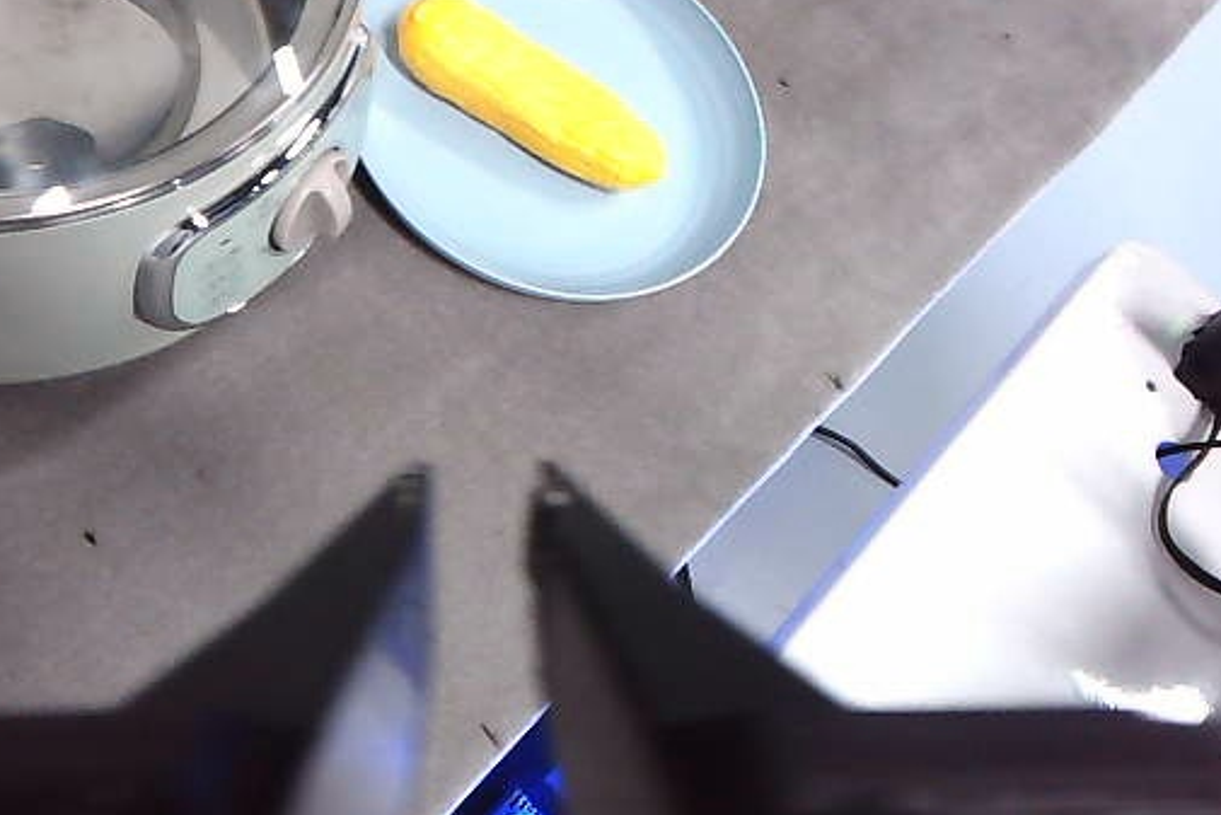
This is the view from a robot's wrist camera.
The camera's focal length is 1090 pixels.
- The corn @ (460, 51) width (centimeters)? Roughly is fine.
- Something like 4 cm.
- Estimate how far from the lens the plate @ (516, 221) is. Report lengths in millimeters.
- I'd say 478 mm.
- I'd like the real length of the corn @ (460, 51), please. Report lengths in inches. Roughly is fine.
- Best guess, 5 in.
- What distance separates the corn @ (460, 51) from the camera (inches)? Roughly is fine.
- The camera is 19 in from the corn @ (460, 51).
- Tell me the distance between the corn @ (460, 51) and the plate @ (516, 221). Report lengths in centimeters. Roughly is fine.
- It's about 8 cm.
